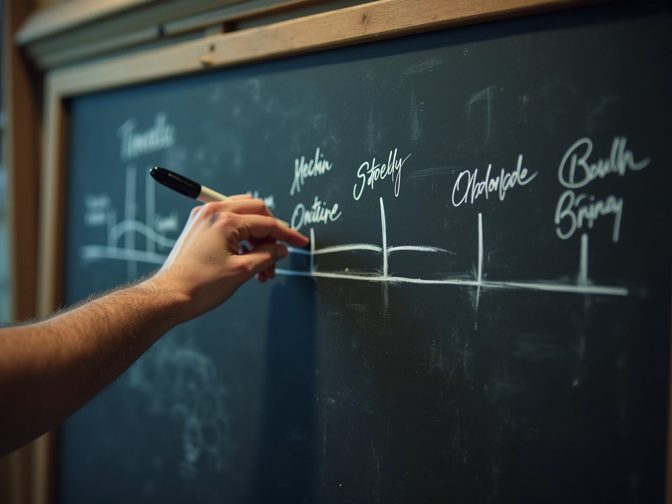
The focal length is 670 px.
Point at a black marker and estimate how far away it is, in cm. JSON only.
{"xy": [189, 187], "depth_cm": 56.7}
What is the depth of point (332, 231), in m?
0.569
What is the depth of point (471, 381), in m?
0.502
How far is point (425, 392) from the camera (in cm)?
52.1
